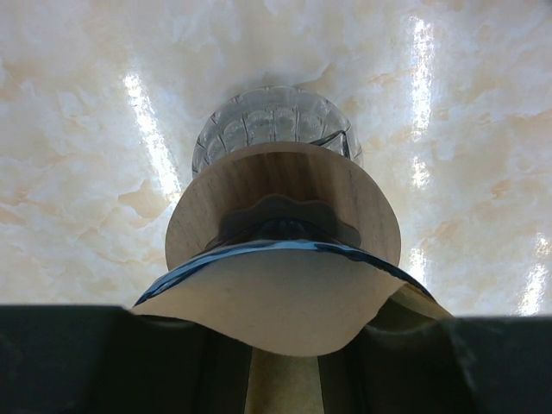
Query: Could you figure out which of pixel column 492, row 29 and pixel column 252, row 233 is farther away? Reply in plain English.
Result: Pixel column 492, row 29 sits farther back.
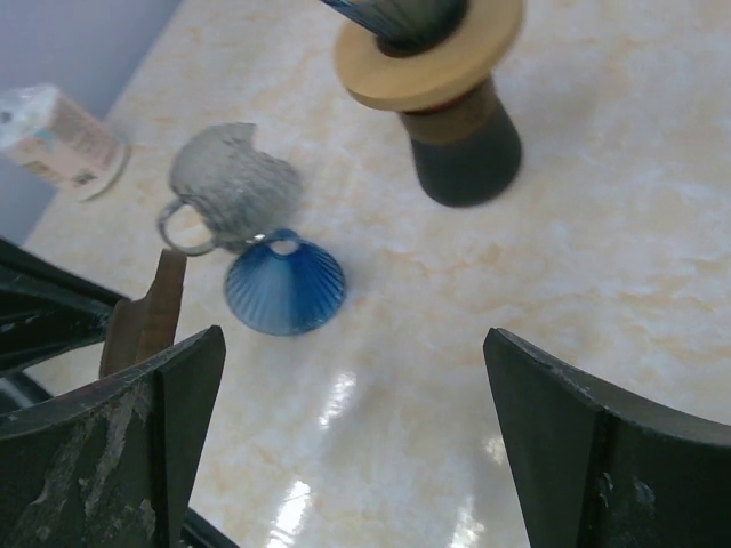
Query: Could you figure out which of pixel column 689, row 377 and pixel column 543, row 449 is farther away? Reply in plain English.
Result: Pixel column 689, row 377 sits farther back.
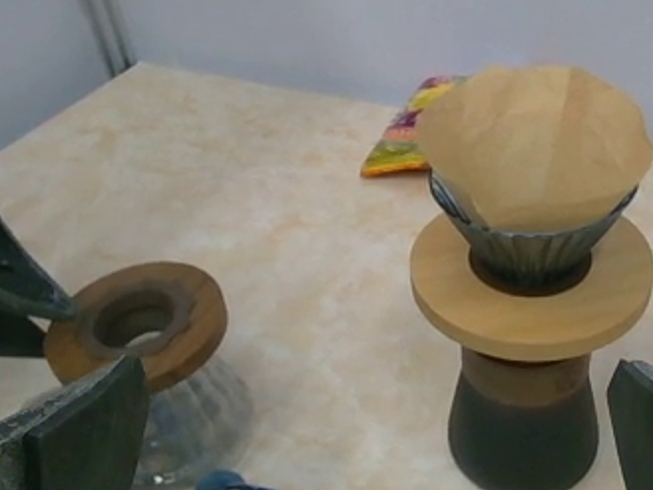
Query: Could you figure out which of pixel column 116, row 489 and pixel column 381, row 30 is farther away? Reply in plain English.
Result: Pixel column 381, row 30 sits farther back.
